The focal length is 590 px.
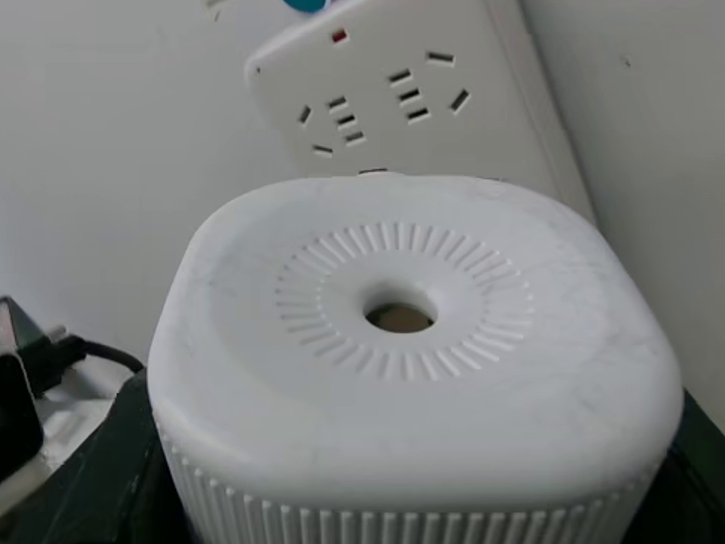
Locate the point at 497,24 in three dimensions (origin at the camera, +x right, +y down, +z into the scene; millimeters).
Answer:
(38, -69, 168)

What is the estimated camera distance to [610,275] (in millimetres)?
72

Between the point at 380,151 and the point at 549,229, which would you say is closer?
the point at 549,229

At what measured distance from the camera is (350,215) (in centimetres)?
8.3

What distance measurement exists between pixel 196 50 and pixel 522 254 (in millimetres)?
244

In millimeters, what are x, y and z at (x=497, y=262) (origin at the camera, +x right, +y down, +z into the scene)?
(17, -1, 76)

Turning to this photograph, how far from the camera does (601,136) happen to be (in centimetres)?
19.2

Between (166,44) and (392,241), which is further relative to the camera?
(166,44)

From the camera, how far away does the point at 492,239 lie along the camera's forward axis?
3.12 inches

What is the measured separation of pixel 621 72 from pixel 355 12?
0.267 ft

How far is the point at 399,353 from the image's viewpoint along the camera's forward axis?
6.5 centimetres

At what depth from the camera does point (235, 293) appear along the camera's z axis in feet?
0.225

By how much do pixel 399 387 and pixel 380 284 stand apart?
1.8 centimetres

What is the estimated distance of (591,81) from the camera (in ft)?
0.601

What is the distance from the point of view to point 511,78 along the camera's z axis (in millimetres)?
176

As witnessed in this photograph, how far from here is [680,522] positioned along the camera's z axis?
65 millimetres

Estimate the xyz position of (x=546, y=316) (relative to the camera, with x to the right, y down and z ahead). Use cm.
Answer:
(2.1, 0.5, 6.8)

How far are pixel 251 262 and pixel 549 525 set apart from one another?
44 millimetres

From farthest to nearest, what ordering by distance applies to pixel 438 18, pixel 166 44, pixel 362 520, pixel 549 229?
1. pixel 166 44
2. pixel 438 18
3. pixel 549 229
4. pixel 362 520

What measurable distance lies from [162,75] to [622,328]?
0.955 ft

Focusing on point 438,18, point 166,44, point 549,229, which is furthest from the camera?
point 166,44

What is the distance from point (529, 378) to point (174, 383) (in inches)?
1.44

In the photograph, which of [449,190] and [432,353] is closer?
[432,353]
